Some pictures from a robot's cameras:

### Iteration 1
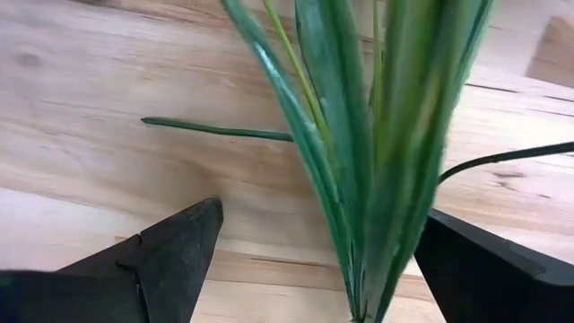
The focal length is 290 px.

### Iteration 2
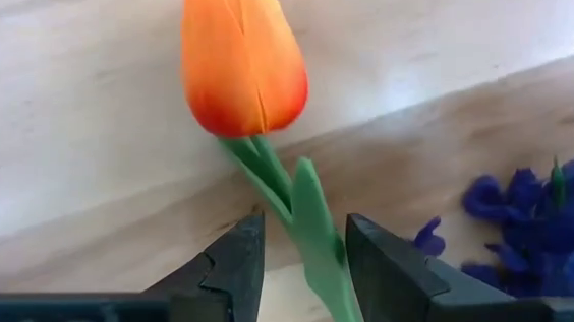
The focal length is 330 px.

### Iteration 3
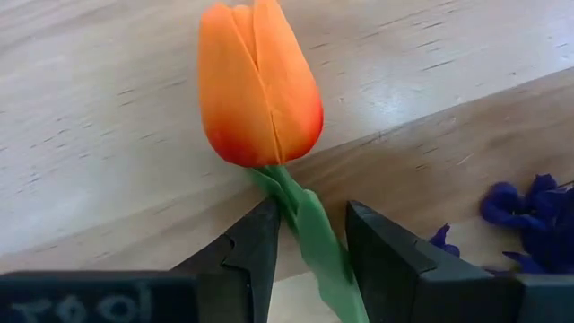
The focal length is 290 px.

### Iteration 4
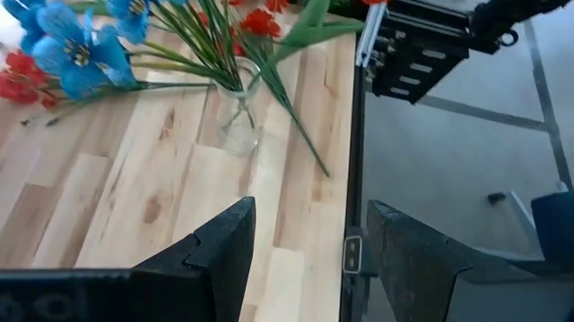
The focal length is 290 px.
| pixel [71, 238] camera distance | 13.1 inches |
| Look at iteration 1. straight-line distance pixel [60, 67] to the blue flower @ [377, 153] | 4.1 inches |
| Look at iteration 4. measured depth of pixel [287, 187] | 15.8 inches |
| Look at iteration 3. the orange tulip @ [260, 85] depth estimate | 3.1 inches |
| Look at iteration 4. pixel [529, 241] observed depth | 55.0 inches |
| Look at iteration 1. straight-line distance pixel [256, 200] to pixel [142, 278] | 2.0 inches |
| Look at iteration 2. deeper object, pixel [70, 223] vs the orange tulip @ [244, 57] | Pixel [70, 223] |
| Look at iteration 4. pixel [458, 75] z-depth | 68.2 inches |
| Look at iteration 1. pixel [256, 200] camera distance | 4.2 inches |
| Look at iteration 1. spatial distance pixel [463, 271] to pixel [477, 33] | 2.9 inches |
